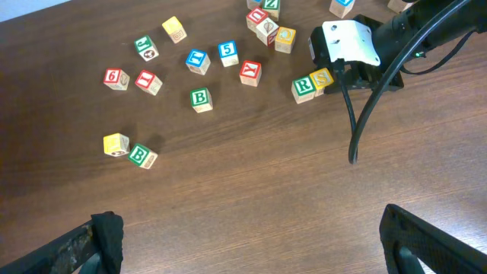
Query: With zero at the image's left edge, would a horizontal ruler reading at the yellow-faced cube at column 116, row 141 exceed one at the yellow cube at column 322, row 79?
(a) no
(b) yes
Result: (a)
Query: Reading the objects left to right like words in a sentence, does the yellow-faced cube at column 116, row 141 come after or before the blue-faced cube at column 198, row 62?
(a) after
(b) before
Result: (b)
Query: Which way would a fan aimed from the yellow cube at column 322, row 79 at the blue-faced cube at column 198, row 62 push the air, left or right as seen by the camera?
(a) left
(b) right
Result: (a)
